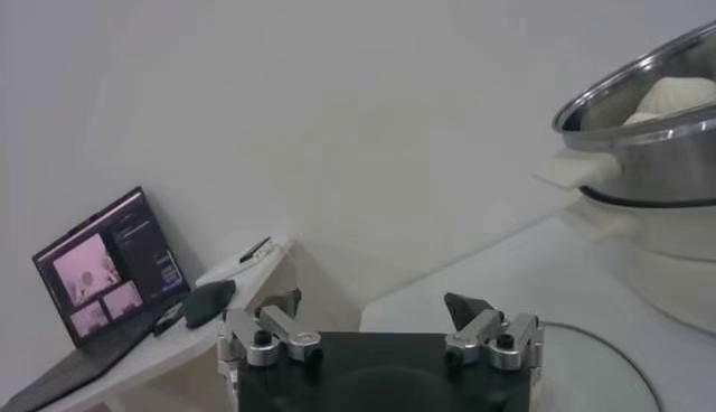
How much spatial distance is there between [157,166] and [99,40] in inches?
10.14

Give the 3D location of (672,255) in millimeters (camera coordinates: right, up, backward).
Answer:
(275, -42, -320)

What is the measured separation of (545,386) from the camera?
38.0 cm

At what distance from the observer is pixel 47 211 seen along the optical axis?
82.5 centimetres

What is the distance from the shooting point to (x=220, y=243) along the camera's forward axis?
0.788 meters

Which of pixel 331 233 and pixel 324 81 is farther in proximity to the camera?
pixel 331 233

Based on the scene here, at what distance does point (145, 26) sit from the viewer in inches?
27.01

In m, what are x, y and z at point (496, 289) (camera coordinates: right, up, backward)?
(0.213, -0.127, -0.572)

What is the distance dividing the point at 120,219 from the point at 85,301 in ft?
0.728

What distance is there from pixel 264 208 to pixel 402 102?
344 millimetres

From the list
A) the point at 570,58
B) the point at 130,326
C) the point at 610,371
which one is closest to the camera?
the point at 610,371

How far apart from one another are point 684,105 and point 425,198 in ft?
1.323

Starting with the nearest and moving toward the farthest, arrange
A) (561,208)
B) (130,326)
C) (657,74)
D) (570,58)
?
(657,74) → (570,58) → (561,208) → (130,326)

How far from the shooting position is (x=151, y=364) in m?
0.468

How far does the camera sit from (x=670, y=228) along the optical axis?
0.301 m

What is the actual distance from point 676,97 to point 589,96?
79 mm

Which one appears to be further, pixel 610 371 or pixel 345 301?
pixel 345 301

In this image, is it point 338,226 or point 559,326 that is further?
point 338,226

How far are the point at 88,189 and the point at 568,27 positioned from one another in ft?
3.238

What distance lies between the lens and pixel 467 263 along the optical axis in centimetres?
68.3

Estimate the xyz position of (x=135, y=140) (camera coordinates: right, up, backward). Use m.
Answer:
(-0.461, 0.138, -0.752)

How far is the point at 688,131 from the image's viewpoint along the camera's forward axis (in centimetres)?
25.5

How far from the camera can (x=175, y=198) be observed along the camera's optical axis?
0.775 meters
